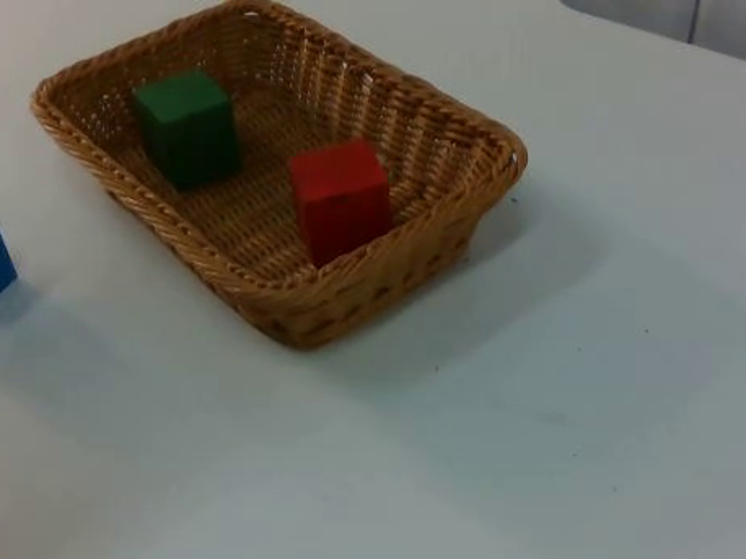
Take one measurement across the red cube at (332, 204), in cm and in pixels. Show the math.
Actual span: about 5.2 cm
Endpoints: (298, 212), (389, 191)
Span in the image = sqrt((389 - 298)^2 + (212 - 191)^2) = 93 px
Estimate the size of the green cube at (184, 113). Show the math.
Actual span: about 7.1 cm
Endpoints: (174, 75), (204, 184)
Span in the image = sqrt((204 - 174)^2 + (184 - 75)^2) = 113 px
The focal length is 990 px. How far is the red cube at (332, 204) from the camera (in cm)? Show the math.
Depth = focal length * actual span / span in the image = 990 * 5.2 / 93 = 55.4 cm
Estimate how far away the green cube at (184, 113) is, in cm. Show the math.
Depth = focal length * actual span / span in the image = 990 * 7.1 / 113 = 62.2 cm
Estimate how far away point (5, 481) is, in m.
0.517
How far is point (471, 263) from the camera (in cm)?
60.2
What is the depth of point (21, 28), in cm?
84.8
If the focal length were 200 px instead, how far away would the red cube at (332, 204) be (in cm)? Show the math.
Depth = focal length * actual span / span in the image = 200 * 5.2 / 93 = 11.2 cm
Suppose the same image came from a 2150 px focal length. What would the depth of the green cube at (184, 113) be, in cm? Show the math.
Depth = focal length * actual span / span in the image = 2150 * 7.1 / 113 = 135.1 cm
